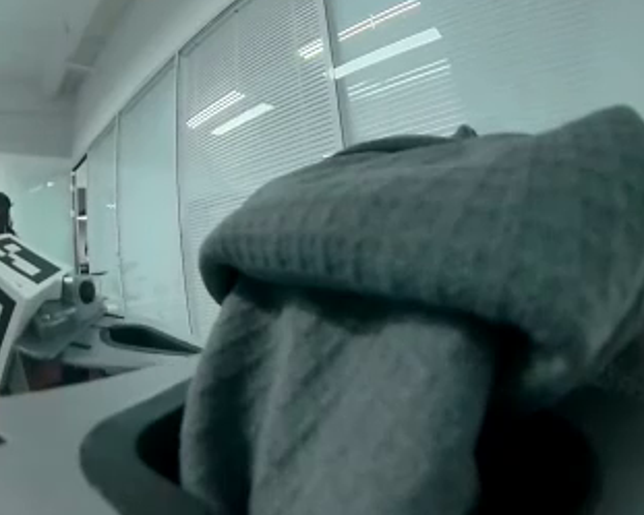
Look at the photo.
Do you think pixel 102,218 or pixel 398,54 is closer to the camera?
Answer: Of pixel 398,54 and pixel 102,218, the one nearer the lens is pixel 398,54.
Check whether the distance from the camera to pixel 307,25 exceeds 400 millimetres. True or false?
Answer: true
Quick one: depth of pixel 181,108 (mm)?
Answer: In camera coordinates, pixel 181,108 has a depth of 1549 millimetres.
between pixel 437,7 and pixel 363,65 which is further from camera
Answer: Comparing pixel 363,65 and pixel 437,7, the more distant object is pixel 363,65.
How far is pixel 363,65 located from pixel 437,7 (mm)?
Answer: Going straight from pixel 363,65 to pixel 437,7 covers 303 millimetres.
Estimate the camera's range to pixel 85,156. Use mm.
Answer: From where the picture was taken, pixel 85,156 is about 2965 millimetres away.
